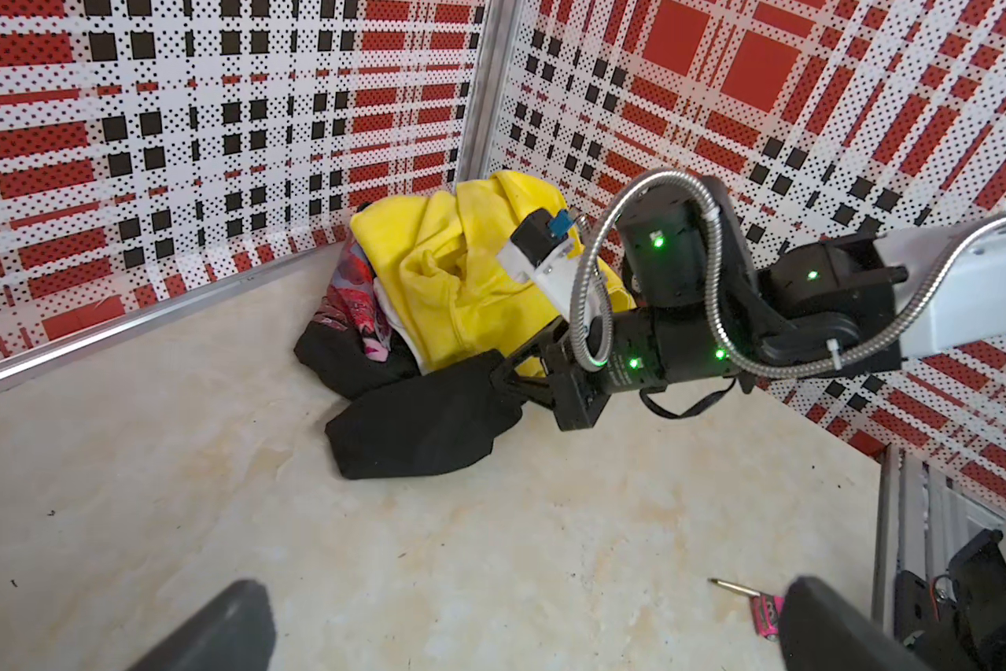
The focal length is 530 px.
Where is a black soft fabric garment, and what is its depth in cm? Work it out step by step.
Location: (416, 429)
Edge pixels: (410, 379), (442, 473)
Apparent size = √((442 - 410)² + (473 - 379)²) = 99 px
True size ≈ 8.8 cm
Depth = focal length · true size / apparent size = 530 · 8.8 / 99 = 47.1 cm
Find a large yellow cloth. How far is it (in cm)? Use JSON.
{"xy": [432, 242], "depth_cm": 55.6}
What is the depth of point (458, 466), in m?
0.493
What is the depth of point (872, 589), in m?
0.539
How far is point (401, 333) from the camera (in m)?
0.544
